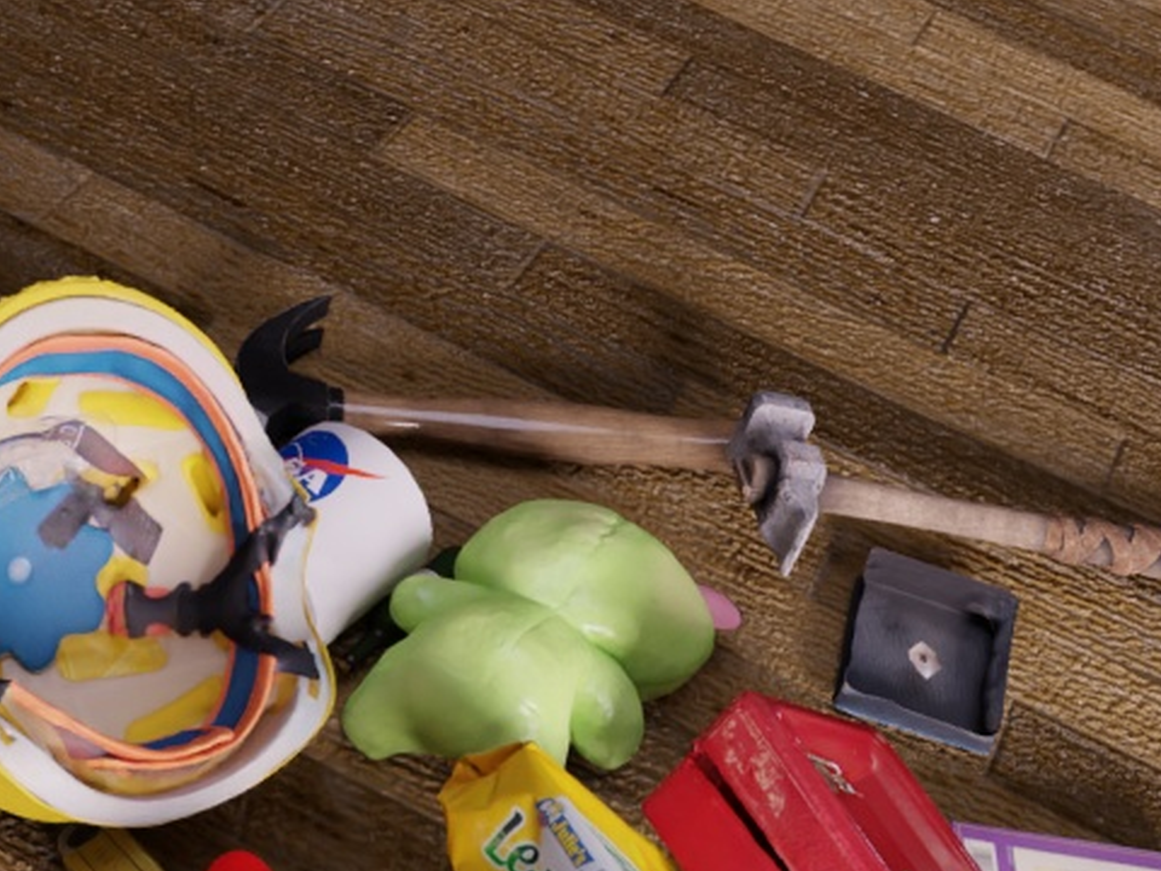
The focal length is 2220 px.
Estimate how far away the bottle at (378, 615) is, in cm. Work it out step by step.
Opposite edges: (333, 663), (458, 552)
Real size across the view: about 8.6 cm
Size in pixels = sqrt((458 - 333)^2 + (663 - 552)^2) = 167 px
Distance from the camera = focal length * real size / size in pixels = 2220 * 8.6 / 167 = 114.3 cm
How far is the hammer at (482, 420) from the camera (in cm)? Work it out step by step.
Opposite edges: (247, 391), (733, 426)
Real size across the view: about 27.4 cm
Size in pixels = sqrt((733 - 247)^2 + (426 - 391)^2) = 487 px
Distance from the camera = focal length * real size / size in pixels = 2220 * 27.4 / 487 = 124.9 cm
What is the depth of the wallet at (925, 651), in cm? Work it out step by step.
Opposite edges: (846, 631), (1007, 678)
Real size across the view: about 9.1 cm
Size in pixels = sqrt((1007 - 846)^2 + (678 - 631)^2) = 168 px
Distance from the camera = focal length * real size / size in pixels = 2220 * 9.1 / 168 = 120.2 cm
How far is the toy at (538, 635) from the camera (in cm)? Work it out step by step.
Opposite edges: (391, 620), (739, 620)
Real size across the view: about 17.4 cm
Size in pixels = 739 - 391 = 348 px
Distance from the camera = focal length * real size / size in pixels = 2220 * 17.4 / 348 = 111.0 cm
